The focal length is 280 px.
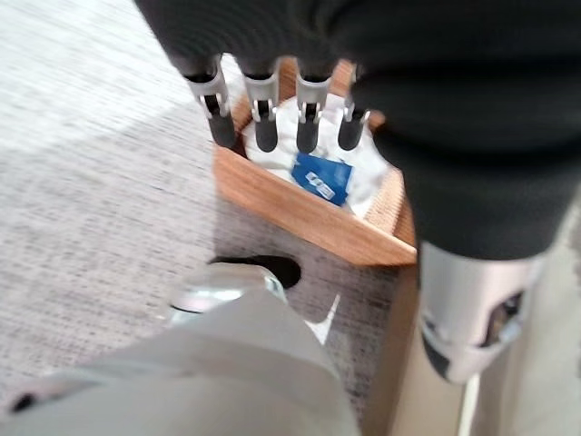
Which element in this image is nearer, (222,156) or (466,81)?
(466,81)

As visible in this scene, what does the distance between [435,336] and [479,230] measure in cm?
5.8

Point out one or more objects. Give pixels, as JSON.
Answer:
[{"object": "basket", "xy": [310, 213]}]

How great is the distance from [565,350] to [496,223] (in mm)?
406

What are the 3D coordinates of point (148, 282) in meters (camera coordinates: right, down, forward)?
(-0.283, 0.094, 0.539)

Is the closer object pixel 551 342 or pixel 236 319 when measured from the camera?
pixel 236 319

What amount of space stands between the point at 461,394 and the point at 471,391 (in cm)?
1.5

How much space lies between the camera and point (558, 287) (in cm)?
38.1

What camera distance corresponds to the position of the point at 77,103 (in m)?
0.605

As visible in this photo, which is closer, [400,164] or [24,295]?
[400,164]

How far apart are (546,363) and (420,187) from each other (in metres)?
0.431

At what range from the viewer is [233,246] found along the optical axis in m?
0.580

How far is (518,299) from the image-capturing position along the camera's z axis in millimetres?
94

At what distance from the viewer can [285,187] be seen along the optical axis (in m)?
0.408

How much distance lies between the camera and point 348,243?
0.496 metres

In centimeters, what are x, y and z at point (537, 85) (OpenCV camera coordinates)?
(4.1, -2.5, 4.7)

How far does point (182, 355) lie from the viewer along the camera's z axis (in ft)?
0.505

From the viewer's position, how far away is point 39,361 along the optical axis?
0.488 meters
